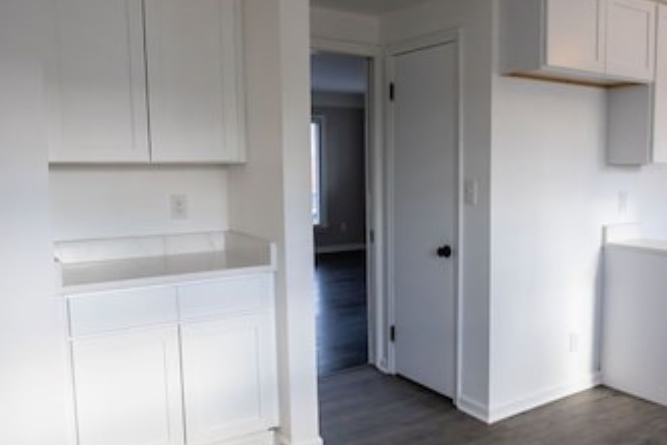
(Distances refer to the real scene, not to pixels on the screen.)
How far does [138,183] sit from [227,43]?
31.4 inches

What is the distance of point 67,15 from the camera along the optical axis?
280cm

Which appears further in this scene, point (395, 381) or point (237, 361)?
point (395, 381)

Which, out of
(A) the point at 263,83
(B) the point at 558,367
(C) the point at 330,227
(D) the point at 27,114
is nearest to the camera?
(D) the point at 27,114

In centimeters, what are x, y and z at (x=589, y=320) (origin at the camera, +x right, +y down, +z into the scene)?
(157, 60, 365)

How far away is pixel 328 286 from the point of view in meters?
7.27

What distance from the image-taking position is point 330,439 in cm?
321

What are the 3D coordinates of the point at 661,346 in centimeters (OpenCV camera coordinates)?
(186, 71, 332)

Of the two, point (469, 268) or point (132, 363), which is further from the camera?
point (469, 268)

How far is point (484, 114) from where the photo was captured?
320 cm

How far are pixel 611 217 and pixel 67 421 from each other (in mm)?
3022

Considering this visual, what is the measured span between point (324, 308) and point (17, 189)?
399 cm

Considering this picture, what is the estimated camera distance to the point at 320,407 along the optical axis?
3.67 m

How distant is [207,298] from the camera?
2906 mm

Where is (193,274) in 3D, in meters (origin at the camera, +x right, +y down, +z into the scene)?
(-0.59, 0.22, 2.86)

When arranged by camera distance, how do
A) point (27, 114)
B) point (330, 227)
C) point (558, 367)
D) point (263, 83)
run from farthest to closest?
point (330, 227) > point (558, 367) > point (263, 83) > point (27, 114)

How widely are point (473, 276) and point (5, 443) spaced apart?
2169 millimetres

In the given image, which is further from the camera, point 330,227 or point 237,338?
point 330,227

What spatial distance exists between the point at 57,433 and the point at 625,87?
3.26 m

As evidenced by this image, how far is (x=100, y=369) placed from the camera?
2732 millimetres

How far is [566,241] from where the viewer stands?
137 inches

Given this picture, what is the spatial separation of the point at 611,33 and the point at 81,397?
298 cm

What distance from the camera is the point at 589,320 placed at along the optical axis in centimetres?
365
